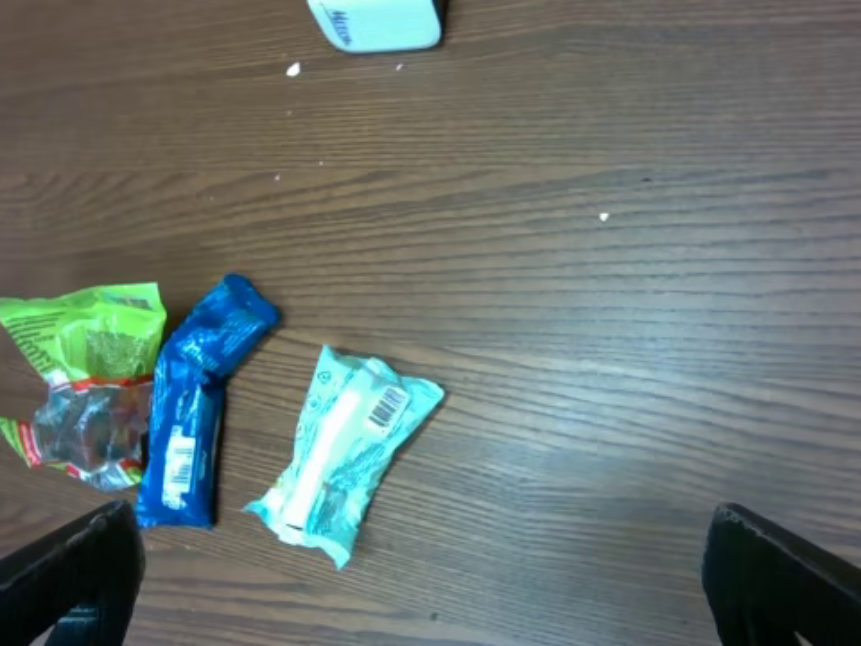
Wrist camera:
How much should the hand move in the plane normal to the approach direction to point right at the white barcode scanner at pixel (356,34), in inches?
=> left 1.9 in, up 3.3 in
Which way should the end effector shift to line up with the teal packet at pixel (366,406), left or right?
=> left
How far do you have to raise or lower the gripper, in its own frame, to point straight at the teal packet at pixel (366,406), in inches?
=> down 4.7 in
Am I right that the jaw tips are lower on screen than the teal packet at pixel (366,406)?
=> yes
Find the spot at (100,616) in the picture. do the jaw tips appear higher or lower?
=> higher
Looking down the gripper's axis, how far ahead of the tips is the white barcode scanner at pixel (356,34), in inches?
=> 15.4 in
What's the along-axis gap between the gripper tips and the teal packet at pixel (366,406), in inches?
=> 8.8 in
